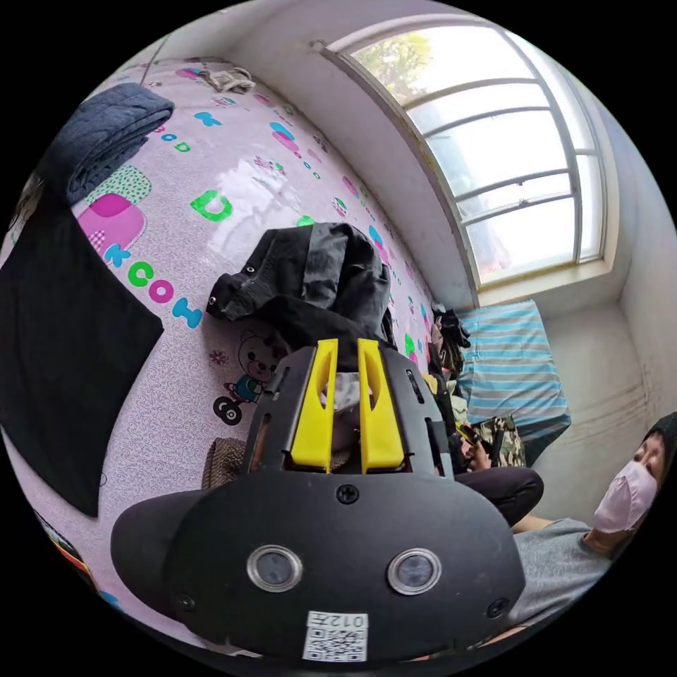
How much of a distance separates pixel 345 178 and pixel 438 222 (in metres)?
0.918

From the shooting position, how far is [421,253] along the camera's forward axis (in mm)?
1753

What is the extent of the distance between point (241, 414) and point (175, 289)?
0.261 meters

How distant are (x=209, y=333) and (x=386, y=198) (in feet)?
5.611

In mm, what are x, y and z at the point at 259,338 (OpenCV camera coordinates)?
(-172, -12, 400)

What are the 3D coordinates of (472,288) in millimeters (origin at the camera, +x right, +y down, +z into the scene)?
(1501, -637, 1927)

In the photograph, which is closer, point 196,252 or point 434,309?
point 196,252

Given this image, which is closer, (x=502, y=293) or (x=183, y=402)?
(x=183, y=402)

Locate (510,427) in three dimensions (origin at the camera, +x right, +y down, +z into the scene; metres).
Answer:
(1.443, 0.705, 1.218)

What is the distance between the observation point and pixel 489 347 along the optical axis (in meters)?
1.738

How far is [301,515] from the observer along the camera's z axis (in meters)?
0.041

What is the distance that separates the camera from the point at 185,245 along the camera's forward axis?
0.290m

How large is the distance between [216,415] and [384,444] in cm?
34.0

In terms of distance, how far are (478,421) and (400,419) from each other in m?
1.953

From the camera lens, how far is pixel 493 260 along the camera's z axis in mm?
1815

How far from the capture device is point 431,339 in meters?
1.627

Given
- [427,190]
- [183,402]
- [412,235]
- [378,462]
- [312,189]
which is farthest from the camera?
[412,235]

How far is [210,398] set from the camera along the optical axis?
29.5 centimetres

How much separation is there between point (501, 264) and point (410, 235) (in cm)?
131.5

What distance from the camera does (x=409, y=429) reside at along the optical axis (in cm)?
7.1

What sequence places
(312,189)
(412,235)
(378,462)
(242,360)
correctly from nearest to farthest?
(378,462), (242,360), (312,189), (412,235)

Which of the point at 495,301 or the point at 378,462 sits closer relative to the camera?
the point at 378,462

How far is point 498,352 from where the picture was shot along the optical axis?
5.383 ft
